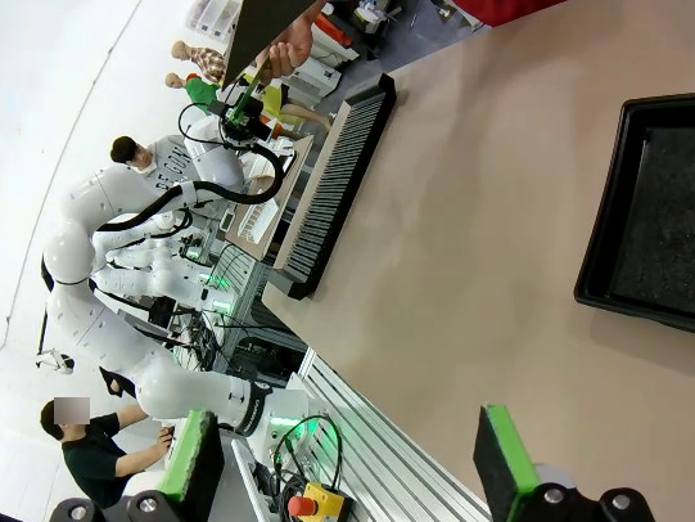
Q1. Guess how far the worktop at pixel (473, 291) is from the lens.
A1. approximately 489 millimeters

Q2. Less than 2100 millimeters from the camera: is that where point (175, 91) is? Reply YES or NO.
A2. NO

Q3. By what amount is point (377, 66) deeper than the tray at pixel (672, 211)?
A3. approximately 3445 millimeters

Q4. Guess how far point (374, 257) is from the lens.
A4. approximately 722 millimeters

Q5. Which is closer: point (3, 482), point (311, 324)?
A5. point (311, 324)

Q6. Which has more distance from the camera: point (654, 457) or point (120, 360)?
A6. point (120, 360)

